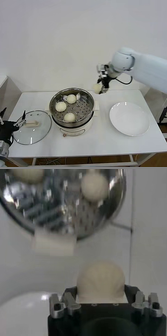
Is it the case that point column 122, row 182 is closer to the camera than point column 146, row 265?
yes
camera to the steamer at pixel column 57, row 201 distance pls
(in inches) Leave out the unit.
14.9
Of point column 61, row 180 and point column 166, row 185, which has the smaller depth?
point column 61, row 180
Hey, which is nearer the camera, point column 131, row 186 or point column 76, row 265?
point column 76, row 265
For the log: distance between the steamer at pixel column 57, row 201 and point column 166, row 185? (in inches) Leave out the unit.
21.3
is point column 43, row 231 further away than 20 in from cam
no
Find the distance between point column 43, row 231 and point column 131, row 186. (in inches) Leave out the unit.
20.3
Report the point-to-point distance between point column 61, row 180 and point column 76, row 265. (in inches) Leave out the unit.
10.5
